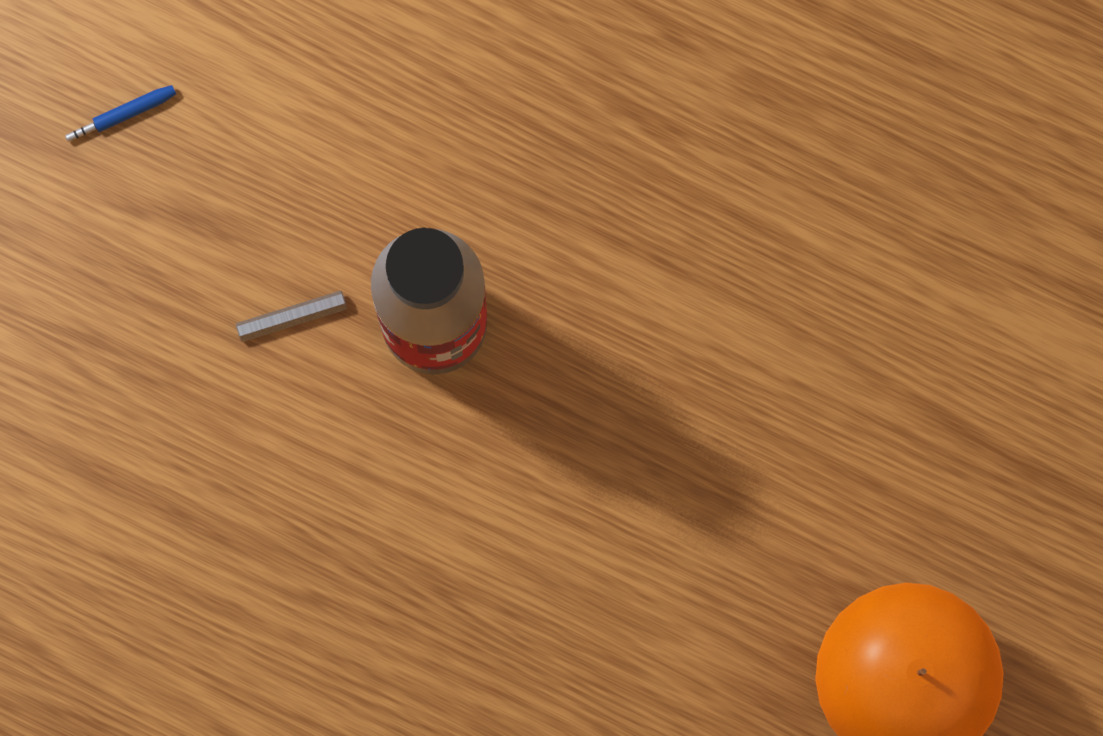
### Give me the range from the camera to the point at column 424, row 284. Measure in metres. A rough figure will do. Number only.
1.2

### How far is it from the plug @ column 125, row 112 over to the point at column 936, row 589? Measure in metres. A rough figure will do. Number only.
0.4

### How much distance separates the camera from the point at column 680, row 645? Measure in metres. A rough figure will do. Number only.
1.3

